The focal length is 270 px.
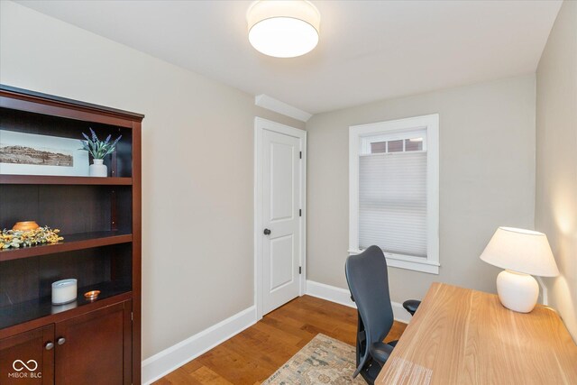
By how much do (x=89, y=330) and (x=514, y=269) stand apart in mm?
2305

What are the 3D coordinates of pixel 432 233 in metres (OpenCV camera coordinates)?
(1.46, 0.42, 2.69)

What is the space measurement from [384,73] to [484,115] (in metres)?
1.05

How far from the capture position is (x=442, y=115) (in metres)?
2.65

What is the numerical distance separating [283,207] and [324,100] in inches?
52.0

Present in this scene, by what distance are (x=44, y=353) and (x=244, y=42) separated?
2029mm

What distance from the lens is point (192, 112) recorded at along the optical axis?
7.39ft

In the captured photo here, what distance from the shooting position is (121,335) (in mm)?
1519

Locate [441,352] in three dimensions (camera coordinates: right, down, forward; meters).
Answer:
(0.66, 0.69, 1.14)

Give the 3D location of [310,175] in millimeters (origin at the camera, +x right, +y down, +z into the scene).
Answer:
(297, -230, 3566)

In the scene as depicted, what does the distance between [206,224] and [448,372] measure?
1.96 m

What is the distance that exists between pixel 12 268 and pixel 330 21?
2192 mm

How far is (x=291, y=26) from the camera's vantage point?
137 cm

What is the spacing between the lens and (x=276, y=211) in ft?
10.2

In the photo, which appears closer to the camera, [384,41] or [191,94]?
[384,41]

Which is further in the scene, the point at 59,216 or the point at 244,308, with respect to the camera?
the point at 244,308

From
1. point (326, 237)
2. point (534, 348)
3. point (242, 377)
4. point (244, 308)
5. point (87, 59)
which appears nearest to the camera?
point (534, 348)

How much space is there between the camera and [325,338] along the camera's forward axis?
251cm

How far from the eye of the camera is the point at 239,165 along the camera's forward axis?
8.80 ft

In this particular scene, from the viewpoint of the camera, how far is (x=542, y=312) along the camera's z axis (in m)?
1.53

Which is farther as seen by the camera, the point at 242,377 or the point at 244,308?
the point at 244,308

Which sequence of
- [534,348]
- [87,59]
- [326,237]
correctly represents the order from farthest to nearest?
[326,237]
[87,59]
[534,348]

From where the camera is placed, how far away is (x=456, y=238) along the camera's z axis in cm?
259
